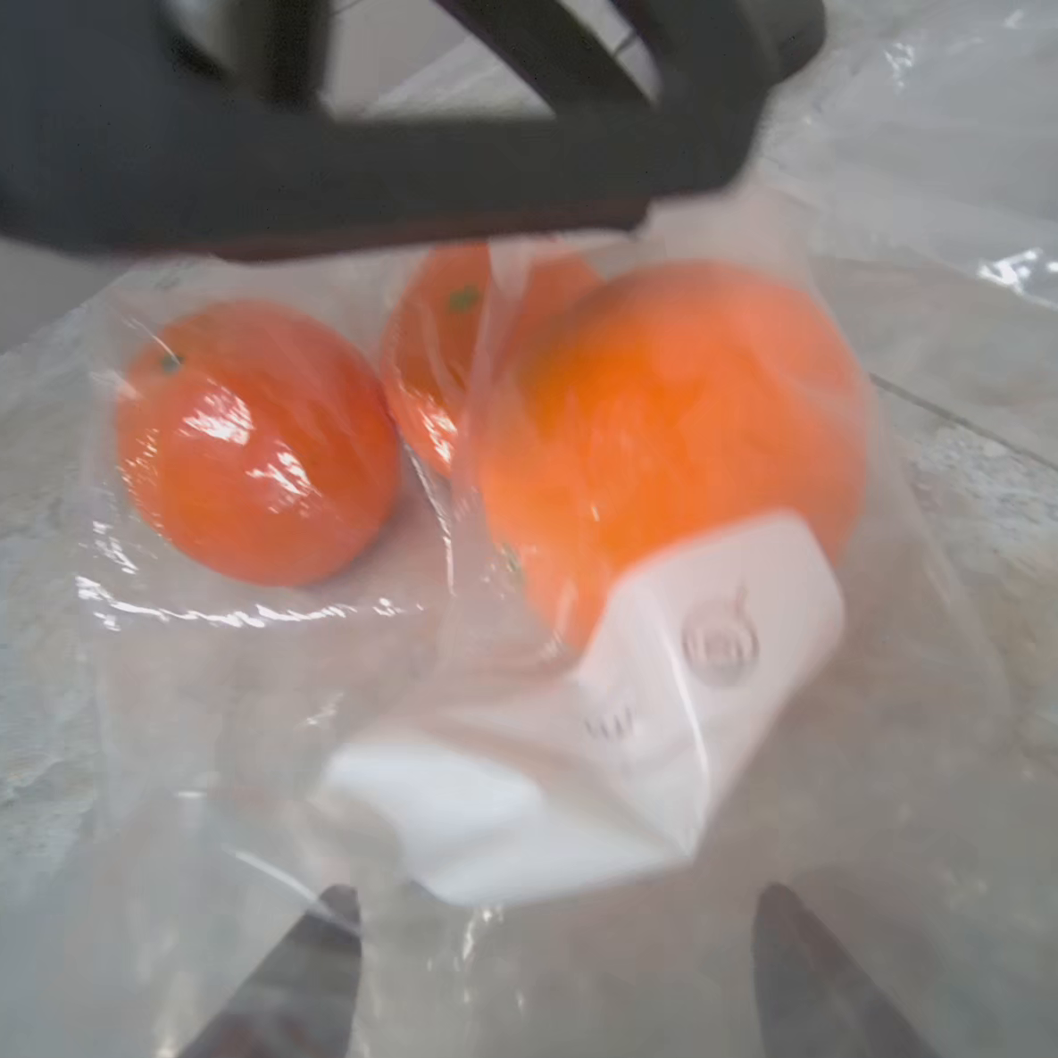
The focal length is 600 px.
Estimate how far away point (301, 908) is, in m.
0.14
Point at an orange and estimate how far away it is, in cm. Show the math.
Position in the image: (254, 429)
Endpoints: (170, 542), (348, 342)
Size in the image = √((348 - 170)² + (542 - 342)²) = 268 px
Physical size ≈ 7.1 cm
Distance = focal length × physical size / size in the image = 600 × 7.1 / 268 = 15.9 cm
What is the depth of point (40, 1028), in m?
0.15
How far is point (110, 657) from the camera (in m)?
0.22
